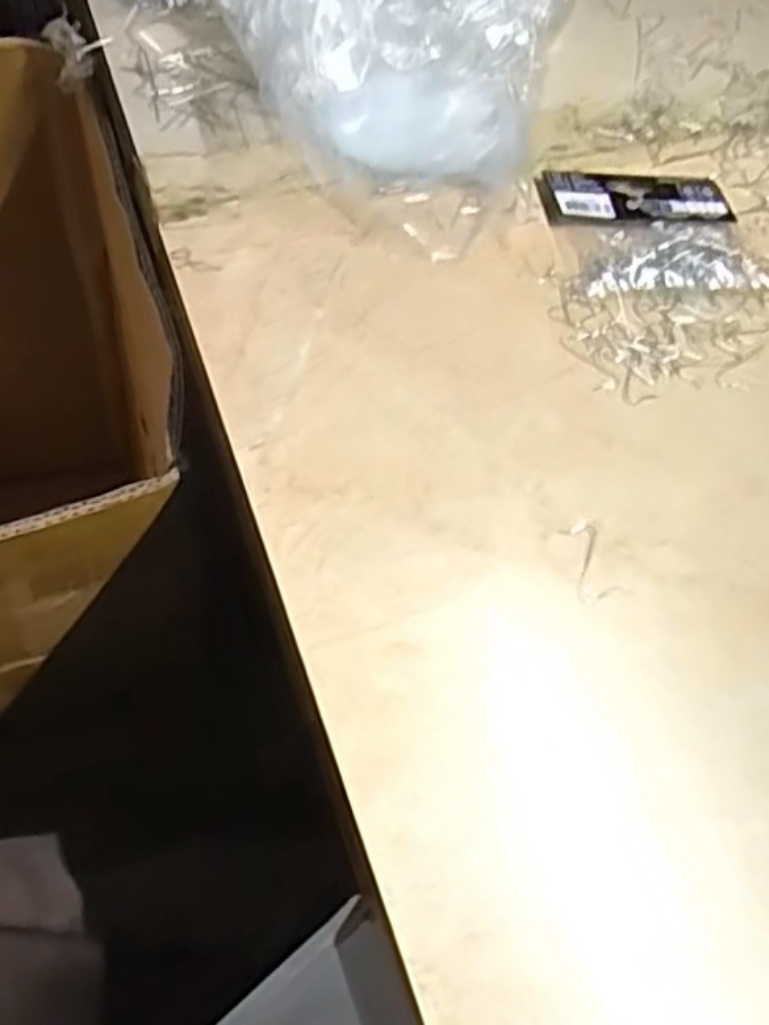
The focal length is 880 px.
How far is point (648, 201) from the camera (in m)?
0.470
